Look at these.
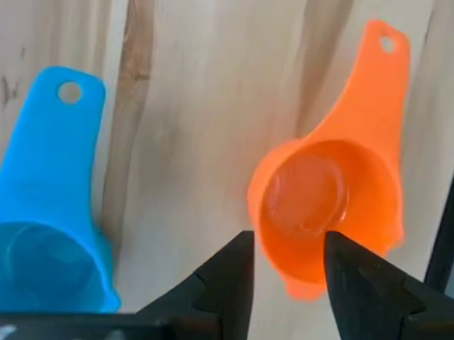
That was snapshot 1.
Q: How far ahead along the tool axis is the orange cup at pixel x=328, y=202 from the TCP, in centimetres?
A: 10.0 centimetres
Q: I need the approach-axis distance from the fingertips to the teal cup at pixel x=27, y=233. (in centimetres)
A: 6.2 centimetres
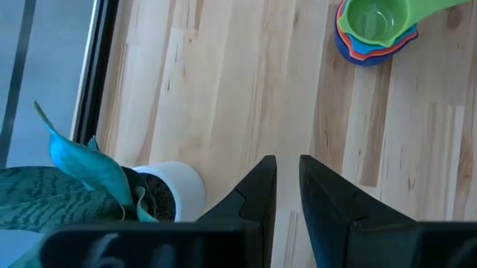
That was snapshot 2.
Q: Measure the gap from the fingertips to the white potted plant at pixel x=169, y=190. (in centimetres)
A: 23.9 centimetres
